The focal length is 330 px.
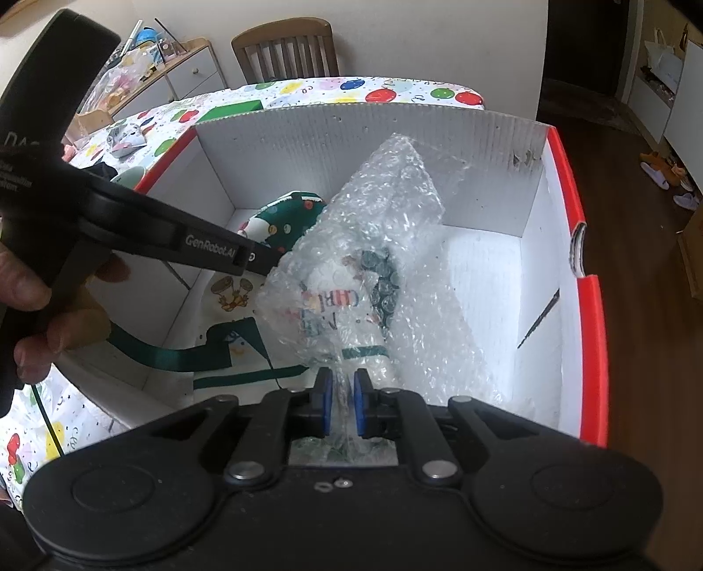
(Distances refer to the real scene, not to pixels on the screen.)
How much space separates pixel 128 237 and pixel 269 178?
0.615 feet

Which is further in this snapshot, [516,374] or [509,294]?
[509,294]

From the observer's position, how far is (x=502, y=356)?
0.189 metres

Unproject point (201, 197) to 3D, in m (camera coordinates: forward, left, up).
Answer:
(0.251, 0.122, 0.088)

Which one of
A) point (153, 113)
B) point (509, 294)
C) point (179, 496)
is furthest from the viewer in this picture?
point (153, 113)

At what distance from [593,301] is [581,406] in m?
0.038

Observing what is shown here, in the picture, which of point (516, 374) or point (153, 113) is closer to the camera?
point (516, 374)

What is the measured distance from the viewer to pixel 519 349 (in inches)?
7.23

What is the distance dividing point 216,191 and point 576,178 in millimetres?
1601

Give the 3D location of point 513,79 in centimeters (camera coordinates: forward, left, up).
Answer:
(81.9, -57.5, 75.3)

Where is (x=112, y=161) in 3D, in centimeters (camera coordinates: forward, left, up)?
(48.6, 46.0, 27.5)

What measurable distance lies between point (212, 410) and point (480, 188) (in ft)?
0.686

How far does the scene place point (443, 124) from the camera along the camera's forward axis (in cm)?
17.4

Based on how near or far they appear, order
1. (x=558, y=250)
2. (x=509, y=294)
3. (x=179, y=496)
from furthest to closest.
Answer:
(x=509, y=294)
(x=558, y=250)
(x=179, y=496)

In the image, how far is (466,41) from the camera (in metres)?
0.759

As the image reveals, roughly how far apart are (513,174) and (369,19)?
1.028 m

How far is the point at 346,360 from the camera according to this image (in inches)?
5.98

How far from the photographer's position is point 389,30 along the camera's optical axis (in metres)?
0.802

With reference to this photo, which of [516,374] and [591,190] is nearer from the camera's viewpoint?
[516,374]

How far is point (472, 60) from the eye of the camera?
0.814 metres

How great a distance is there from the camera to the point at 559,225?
0.427ft

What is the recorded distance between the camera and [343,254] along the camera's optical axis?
0.532ft

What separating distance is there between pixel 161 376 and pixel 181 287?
0.245 ft
